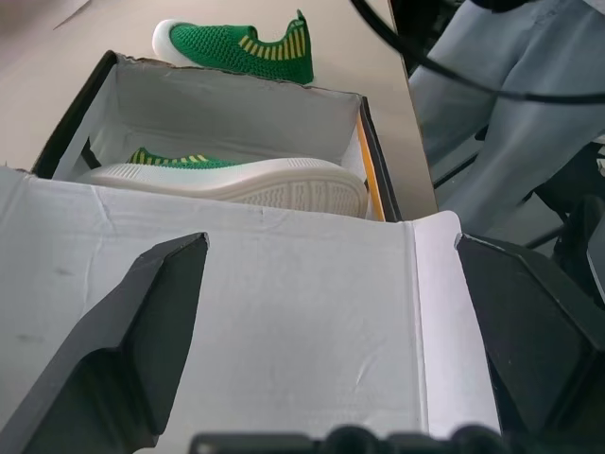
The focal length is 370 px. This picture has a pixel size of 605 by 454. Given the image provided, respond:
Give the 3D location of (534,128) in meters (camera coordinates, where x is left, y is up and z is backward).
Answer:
(-0.410, 0.178, -0.653)

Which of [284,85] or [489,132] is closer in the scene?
[284,85]

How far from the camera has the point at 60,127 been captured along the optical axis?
0.620 ft

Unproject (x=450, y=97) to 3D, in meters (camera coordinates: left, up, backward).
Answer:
(-0.281, 0.249, -0.706)

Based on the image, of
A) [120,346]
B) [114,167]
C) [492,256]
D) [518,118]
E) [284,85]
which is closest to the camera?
[120,346]

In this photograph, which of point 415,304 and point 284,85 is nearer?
point 415,304

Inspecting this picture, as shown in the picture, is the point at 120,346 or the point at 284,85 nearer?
the point at 120,346

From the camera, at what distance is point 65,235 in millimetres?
145

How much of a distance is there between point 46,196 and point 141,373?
12.0 centimetres

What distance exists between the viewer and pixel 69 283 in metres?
0.136

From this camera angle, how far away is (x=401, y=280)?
0.155m

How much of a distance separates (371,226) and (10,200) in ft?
0.483

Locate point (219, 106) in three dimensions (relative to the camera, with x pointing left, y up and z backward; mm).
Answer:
(58, 85, -259)

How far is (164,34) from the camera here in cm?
34.4

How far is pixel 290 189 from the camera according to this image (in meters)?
0.191

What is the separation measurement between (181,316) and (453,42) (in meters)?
0.715

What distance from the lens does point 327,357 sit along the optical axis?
13.8cm

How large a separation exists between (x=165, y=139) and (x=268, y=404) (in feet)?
0.702

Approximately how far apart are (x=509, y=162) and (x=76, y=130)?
29.77 inches

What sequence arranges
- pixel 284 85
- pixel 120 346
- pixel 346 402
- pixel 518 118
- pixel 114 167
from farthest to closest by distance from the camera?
pixel 518 118
pixel 284 85
pixel 114 167
pixel 346 402
pixel 120 346

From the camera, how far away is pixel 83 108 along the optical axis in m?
0.207

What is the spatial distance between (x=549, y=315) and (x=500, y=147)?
2.519 ft

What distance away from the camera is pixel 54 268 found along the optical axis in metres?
0.138
